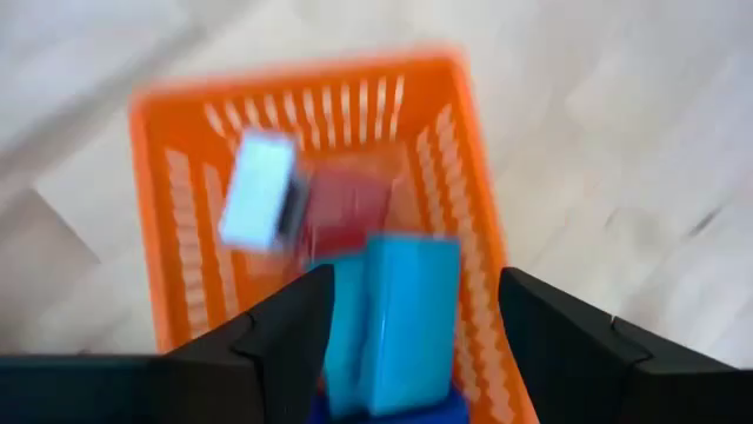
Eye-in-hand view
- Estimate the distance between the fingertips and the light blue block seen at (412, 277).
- About 2.7 cm.
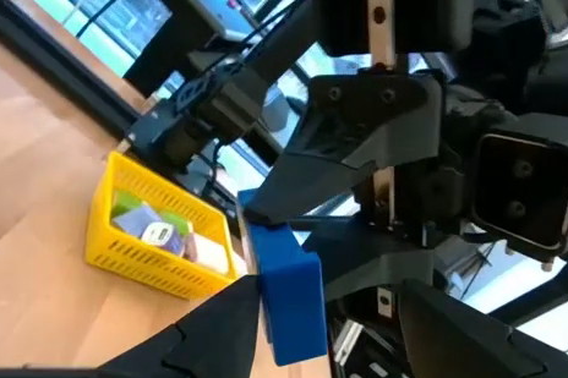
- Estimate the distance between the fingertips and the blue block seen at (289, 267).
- About 1.3 cm.
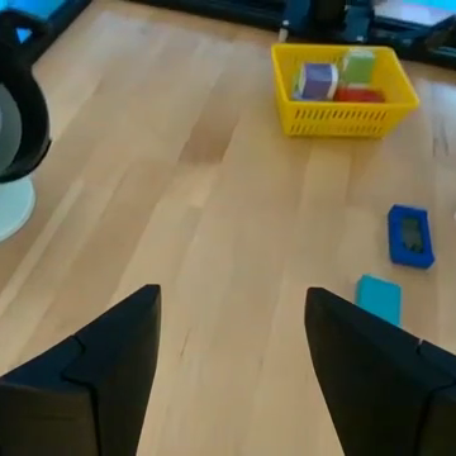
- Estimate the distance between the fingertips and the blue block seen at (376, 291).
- About 29.6 cm.
